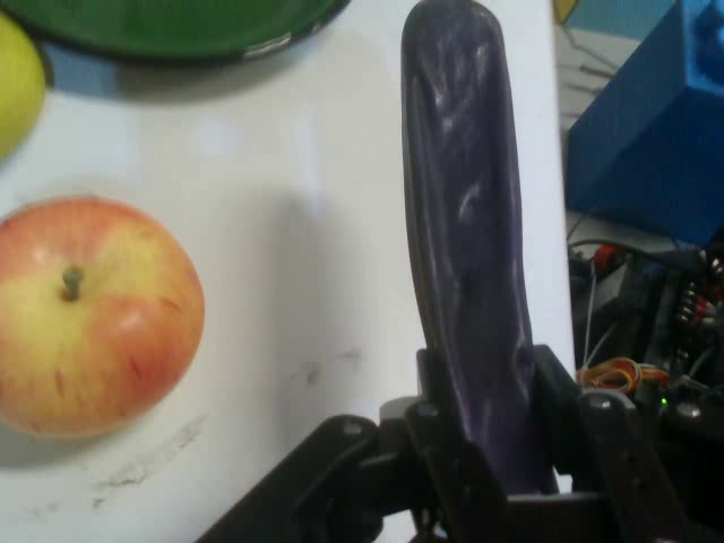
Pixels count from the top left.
Quick one: point (x=536, y=333) or point (x=137, y=499), which is farther out from the camera?
=> point (x=536, y=333)
Relative to the camera, is point (x=382, y=348) farther off than point (x=682, y=119)?
=> no
Check the photo: how much farther is point (x=218, y=458) than point (x=316, y=440)?
=> 14.6 cm
i need the depth for point (x=137, y=188)
=> 31.3 cm
How far is point (x=218, y=458) located from point (x=536, y=333)?
=> 15.9 cm
